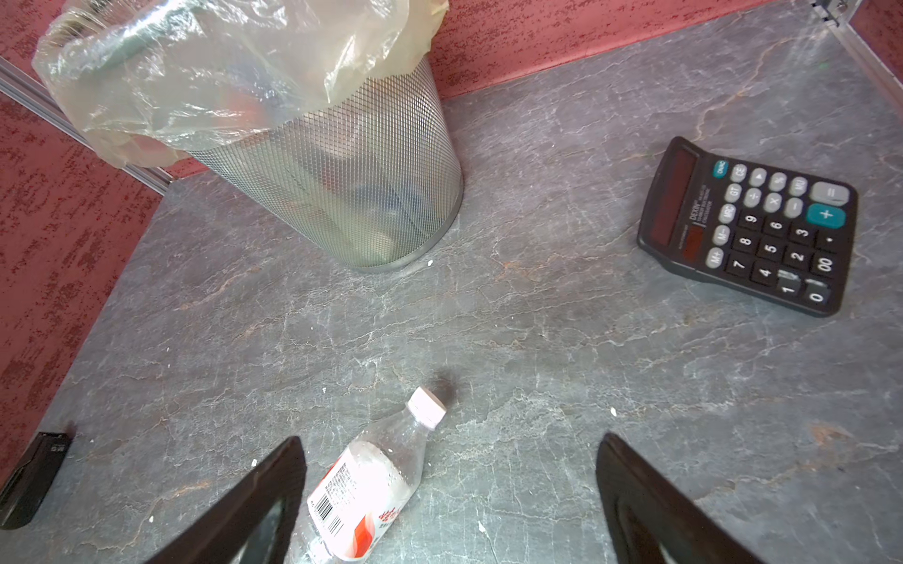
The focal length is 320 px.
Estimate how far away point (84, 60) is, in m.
0.159
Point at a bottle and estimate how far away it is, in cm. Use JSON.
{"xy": [362, 494], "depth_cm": 24.0}
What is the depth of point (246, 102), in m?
0.180
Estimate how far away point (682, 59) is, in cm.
38.7
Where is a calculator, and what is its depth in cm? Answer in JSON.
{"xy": [748, 226], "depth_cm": 26.4}
